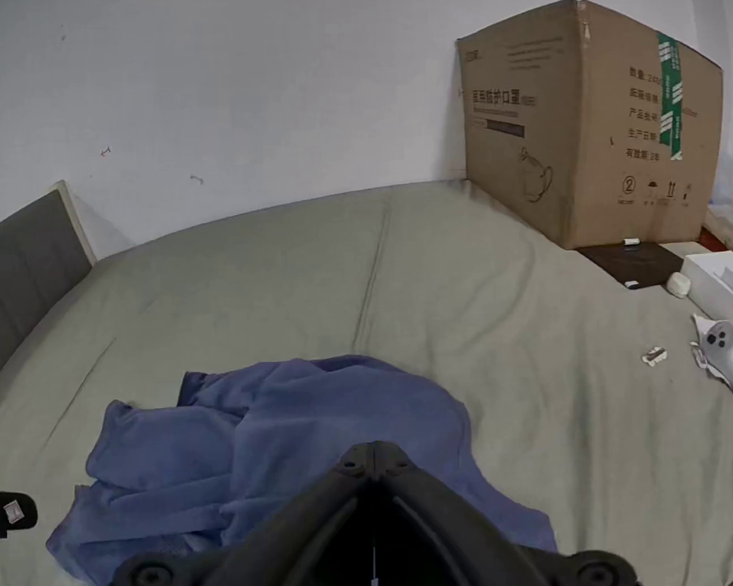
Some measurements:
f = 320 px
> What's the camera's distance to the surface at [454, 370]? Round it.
approx. 14 inches
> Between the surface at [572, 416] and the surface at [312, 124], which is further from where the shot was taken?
the surface at [312, 124]
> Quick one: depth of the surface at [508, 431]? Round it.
approx. 11 inches
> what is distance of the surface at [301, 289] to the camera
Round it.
approx. 22 inches
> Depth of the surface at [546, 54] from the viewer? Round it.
approx. 18 inches
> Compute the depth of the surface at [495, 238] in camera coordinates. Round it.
approx. 25 inches
